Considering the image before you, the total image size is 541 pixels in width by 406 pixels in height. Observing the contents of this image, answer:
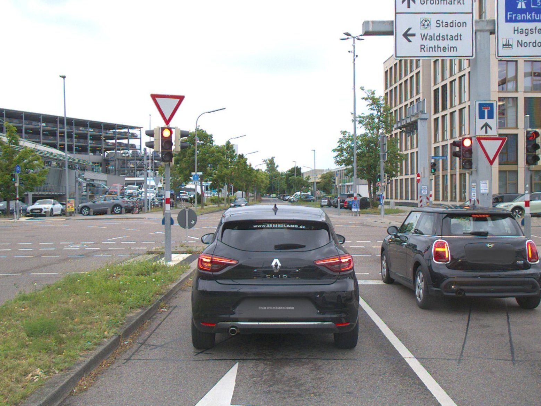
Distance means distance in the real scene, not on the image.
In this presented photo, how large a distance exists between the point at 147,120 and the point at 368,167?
150ft

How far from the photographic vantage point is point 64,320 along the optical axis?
619cm

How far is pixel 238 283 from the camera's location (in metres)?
5.42

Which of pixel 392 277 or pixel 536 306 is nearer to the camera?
pixel 536 306

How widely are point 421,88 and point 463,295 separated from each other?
73.1 meters

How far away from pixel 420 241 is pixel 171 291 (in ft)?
12.3

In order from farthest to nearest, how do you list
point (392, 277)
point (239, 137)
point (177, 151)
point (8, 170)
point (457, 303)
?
1. point (239, 137)
2. point (177, 151)
3. point (8, 170)
4. point (392, 277)
5. point (457, 303)

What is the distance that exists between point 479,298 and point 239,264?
504 centimetres

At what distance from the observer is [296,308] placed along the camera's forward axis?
5233 millimetres

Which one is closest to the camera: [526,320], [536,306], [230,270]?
[230,270]

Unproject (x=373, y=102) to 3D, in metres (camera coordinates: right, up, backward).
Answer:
(10.40, 9.69, -56.69)

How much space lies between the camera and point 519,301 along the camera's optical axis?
834cm

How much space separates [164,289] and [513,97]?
55281 millimetres

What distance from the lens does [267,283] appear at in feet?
17.4

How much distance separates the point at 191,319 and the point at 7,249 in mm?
13443

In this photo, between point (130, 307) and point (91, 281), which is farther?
point (91, 281)

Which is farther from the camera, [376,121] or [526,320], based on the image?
[376,121]

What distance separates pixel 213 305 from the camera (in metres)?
5.36

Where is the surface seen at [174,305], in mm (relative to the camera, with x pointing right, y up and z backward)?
(-1392, -1402, -8162)

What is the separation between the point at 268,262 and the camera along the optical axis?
5315mm

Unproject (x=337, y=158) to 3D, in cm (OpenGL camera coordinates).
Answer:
(707, 454, -5970)

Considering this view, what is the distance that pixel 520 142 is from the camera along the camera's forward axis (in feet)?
184

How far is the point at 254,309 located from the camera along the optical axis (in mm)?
5332
